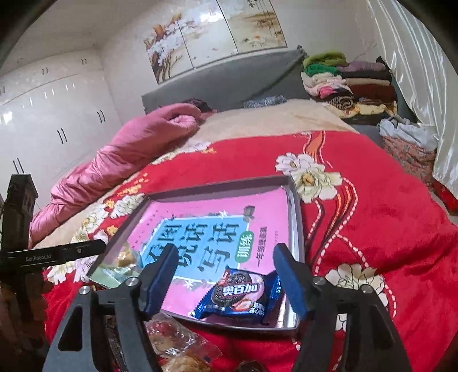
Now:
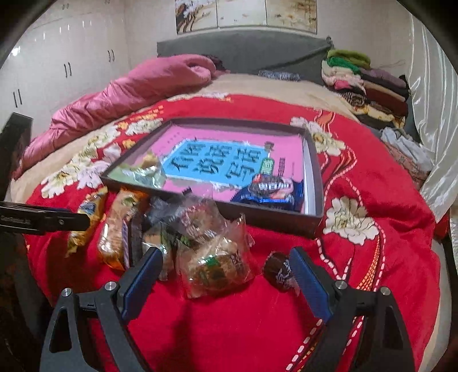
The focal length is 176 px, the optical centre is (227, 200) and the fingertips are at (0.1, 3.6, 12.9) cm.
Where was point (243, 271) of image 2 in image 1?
out of view
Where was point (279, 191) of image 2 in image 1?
[245, 296]
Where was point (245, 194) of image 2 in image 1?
[208, 303]
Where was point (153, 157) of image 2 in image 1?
[128, 253]
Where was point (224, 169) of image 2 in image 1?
[198, 258]
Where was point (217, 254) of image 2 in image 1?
out of view
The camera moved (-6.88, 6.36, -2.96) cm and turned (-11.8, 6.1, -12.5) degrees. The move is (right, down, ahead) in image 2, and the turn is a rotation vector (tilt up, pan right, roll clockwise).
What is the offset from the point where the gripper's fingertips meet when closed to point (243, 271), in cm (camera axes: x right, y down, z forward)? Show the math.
Match in image 1: out of view, so can't triangulate
Estimated depth ≈ 13.2 cm
Right of the camera ≈ 1.3 cm
Down from the camera ≈ 5.7 cm
Offset = (right, down, depth) - fingertips = (1.3, 5.7, 13.2) - (0.1, 3.6, 12.9) = (1.2, 2.1, 0.3) cm
Is that point where the fingertips would close? no
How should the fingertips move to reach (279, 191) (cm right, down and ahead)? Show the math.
Match in image 1: (245, 296)
Lens distortion: large, but it mostly cancels out here
Without the rotation = (245, 296) rotated by (11.8, -6.1, 12.5) degrees = (210, 253)
Disparity in x = 210 - 279 = -69 px
Pixels from centre = 210 - 227 = -17 px
Depth = (focal length × move right - pixels from centre × move ahead) / disparity = (176 × (-6.88) - (-17) × (-2.96)) / (-69) = (-1210.88 - 50.32) / (-69) = -1261.2 / (-69) = 18.3 cm
Right of the camera ≈ 5.6 cm
Down from the camera ≈ -1.0 cm
Offset = (right, down, depth) - fingertips = (5.6, -1.0, 18.3) - (0.1, 3.6, 12.9) = (5.5, -4.6, 5.4) cm
Is that point where the fingertips would close? no
